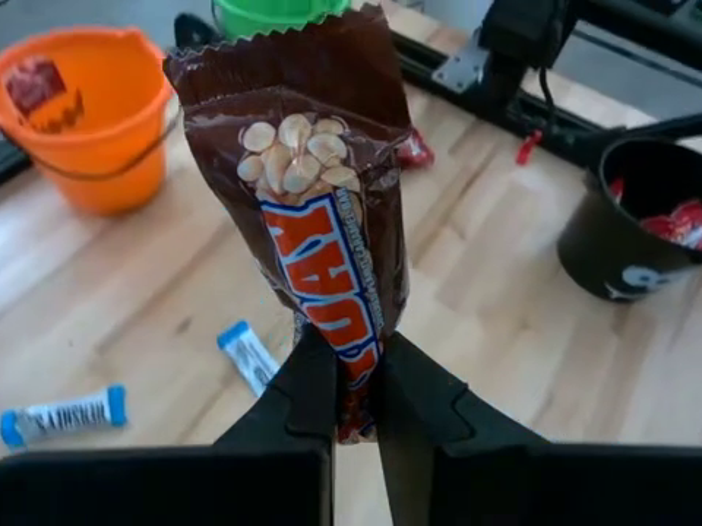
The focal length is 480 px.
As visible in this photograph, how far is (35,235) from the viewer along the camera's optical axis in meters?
0.46

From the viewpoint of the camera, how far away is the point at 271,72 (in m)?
0.07

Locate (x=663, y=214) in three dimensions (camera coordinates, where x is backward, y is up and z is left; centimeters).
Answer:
(-53.8, 5.3, -33.6)

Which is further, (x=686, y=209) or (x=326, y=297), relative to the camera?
(x=686, y=209)

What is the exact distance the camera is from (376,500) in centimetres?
37.6

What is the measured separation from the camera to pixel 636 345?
0.50 m

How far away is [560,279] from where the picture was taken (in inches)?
20.89

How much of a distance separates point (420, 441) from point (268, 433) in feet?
0.07

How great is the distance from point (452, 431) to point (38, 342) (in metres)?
0.45

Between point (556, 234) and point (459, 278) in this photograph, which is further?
point (556, 234)

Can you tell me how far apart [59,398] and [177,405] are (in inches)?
3.93

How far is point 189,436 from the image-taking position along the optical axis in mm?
379

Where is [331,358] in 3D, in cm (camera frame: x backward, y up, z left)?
(-8.8, -1.8, 0.4)

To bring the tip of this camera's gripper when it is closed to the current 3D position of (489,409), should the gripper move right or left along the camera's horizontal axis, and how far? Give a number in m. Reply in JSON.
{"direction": "right", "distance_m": 0.019}

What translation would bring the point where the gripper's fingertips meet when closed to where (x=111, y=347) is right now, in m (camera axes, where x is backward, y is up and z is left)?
(-0.300, -0.056, 0.217)

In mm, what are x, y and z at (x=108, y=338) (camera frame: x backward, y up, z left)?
(-415, -69, 222)

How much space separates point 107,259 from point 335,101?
0.46m

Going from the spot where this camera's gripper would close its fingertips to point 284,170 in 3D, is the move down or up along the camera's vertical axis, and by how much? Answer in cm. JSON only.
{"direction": "up", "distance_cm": 3.5}

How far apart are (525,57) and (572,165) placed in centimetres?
15.8

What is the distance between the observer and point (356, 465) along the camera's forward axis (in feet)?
1.28

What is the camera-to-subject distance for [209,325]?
1.437 ft

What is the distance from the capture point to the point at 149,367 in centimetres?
40.5

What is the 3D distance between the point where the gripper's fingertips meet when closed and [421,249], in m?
0.42

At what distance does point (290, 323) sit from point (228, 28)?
0.35m

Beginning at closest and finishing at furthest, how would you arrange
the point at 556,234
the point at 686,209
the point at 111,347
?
the point at 111,347 → the point at 686,209 → the point at 556,234

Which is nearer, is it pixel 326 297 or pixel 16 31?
pixel 326 297

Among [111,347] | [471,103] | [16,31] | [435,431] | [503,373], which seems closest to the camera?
[435,431]
